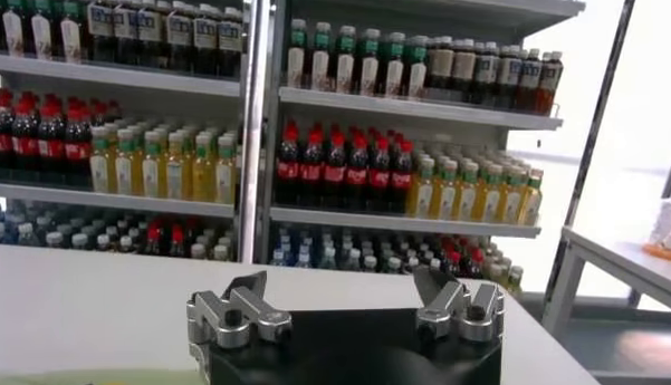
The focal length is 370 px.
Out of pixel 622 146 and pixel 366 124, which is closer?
pixel 366 124

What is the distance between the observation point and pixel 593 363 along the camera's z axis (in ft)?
5.516

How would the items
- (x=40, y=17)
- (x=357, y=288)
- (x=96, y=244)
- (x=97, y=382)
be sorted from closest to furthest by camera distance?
1. (x=97, y=382)
2. (x=357, y=288)
3. (x=40, y=17)
4. (x=96, y=244)

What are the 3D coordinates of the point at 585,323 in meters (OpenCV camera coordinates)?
(1.372, 0.717, 2.012)

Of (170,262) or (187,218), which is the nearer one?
(170,262)

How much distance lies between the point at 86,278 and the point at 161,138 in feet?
2.178

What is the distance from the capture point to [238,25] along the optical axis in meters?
1.045

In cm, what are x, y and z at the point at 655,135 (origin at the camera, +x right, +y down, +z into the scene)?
(156.9, -27.8, 181.1)

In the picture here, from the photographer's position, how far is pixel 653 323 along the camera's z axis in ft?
6.853

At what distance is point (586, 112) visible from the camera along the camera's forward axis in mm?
1654

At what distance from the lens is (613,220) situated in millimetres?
1905

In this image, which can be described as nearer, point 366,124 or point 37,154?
point 37,154

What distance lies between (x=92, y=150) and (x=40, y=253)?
614 mm

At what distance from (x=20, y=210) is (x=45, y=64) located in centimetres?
55.1

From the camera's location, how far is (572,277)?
1.046 meters

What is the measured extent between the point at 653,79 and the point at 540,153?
657mm

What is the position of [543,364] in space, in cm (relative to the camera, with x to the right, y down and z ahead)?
(25.7, 21.3, 45.3)

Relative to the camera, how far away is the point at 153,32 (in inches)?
40.73

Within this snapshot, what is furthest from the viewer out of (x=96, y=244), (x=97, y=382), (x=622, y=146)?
(x=622, y=146)

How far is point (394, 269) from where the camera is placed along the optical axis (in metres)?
1.196

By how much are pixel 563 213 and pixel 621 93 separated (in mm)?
621

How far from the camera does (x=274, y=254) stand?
1.169 metres

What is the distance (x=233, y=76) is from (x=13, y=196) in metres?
0.727
